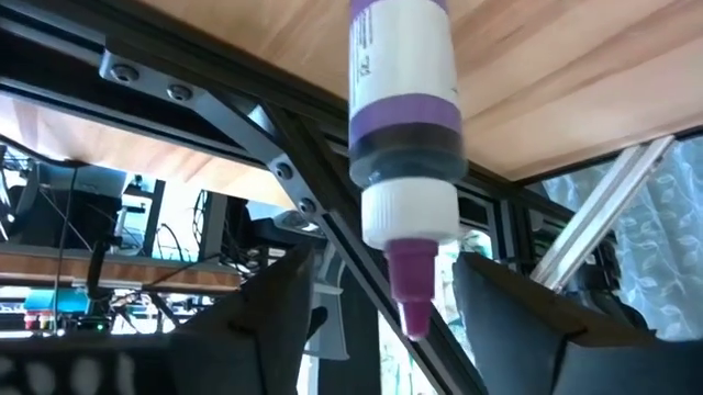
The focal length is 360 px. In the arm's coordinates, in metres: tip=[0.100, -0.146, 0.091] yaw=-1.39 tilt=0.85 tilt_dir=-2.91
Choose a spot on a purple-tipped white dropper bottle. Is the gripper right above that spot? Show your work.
Purple-tipped white dropper bottle: at (403, 155)
Where the gripper would land: (365, 20)
Error right in the picture ≈ 0.003 m
Error up in the picture ≈ 0.029 m (as if seen from straight overhead; perspective puts the point's pixel below the landing spot)
Picture right, in the arm's axes = (cos(yaw), sin(yaw)) = (cos(-1.39), sin(-1.39)) = (0.180, -0.984)
Picture up, in the arm's axes = (-sin(yaw), cos(yaw)) = (0.984, 0.180)
Move = error right × picture right + error up × picture up = 0.003 × (0.180, -0.984) + 0.029 × (0.984, 0.180) = (0.029, 0.002) m
Target = tip + move = (0.100, -0.146) + (0.029, 0.002) = (0.129, -0.144) m
Length of the move = √(0.029² + 0.002²) = 0.029 m
Lined up (within 0.02 m)? 0.029 ≥ 0.02, so no
